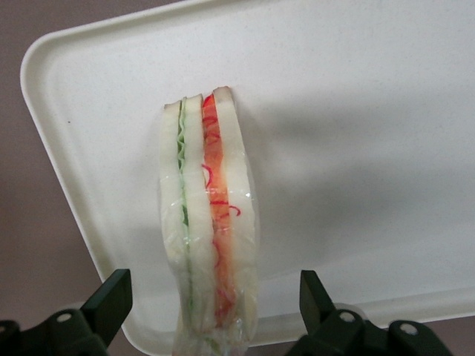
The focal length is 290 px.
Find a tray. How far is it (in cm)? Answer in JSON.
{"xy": [355, 147], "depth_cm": 20.3}
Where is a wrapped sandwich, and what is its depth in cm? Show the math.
Position in the image: (211, 231)
Edges: (161, 227), (256, 219)
Size in the image = sqrt((256 - 161)**2 + (227 - 219)**2) = 95 px
Real size ~ 4.9 cm
Depth = focal length * real size / size in the image = 290 * 4.9 / 95 = 15.0 cm
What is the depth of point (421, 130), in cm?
19.9
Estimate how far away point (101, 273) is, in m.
0.229
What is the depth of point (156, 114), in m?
0.198
